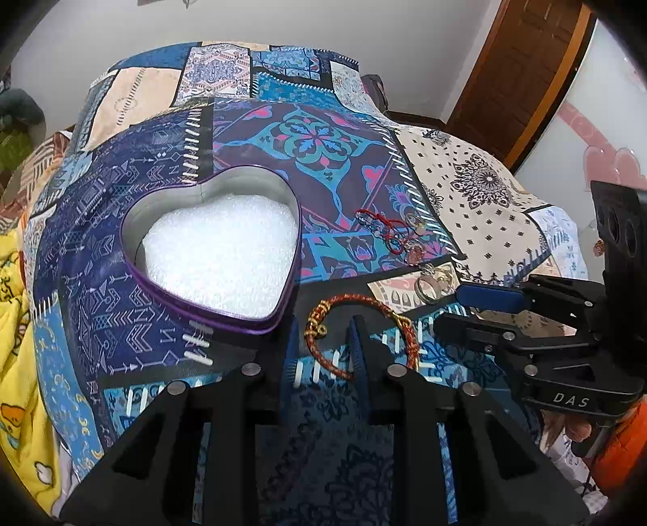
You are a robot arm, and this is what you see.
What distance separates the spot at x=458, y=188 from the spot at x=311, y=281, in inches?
8.9
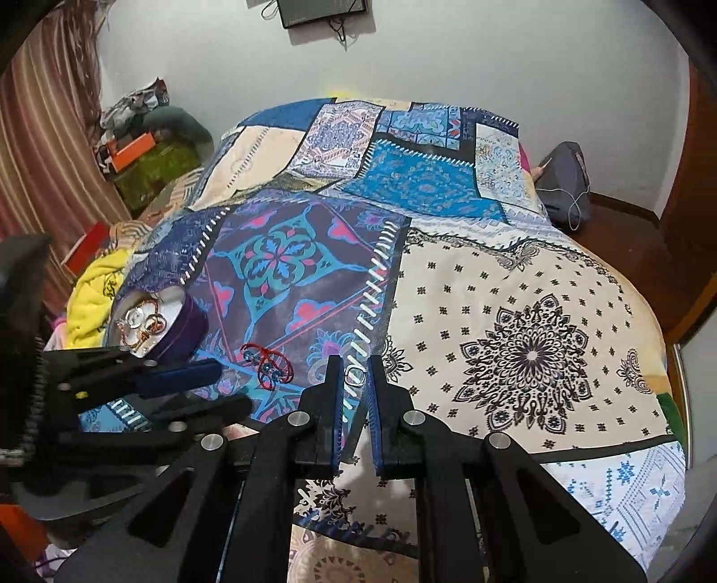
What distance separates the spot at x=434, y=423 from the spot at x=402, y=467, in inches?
0.7
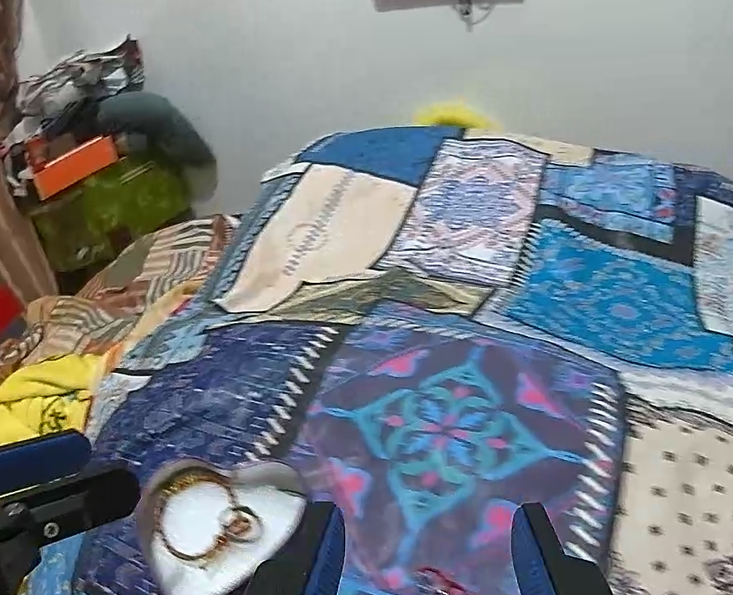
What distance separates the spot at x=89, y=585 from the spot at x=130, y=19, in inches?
77.6
